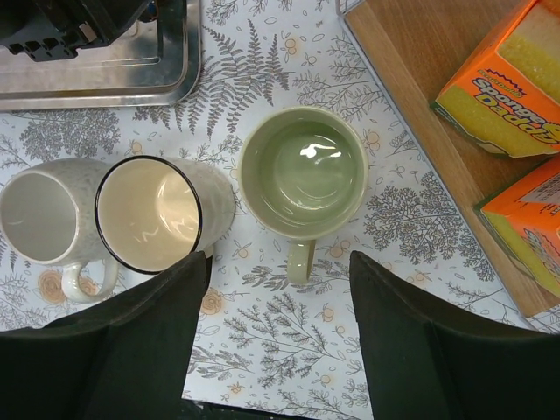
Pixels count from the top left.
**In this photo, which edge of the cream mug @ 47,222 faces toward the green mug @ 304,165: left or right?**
right

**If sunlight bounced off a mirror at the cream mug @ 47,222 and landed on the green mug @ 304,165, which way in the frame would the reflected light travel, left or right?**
right

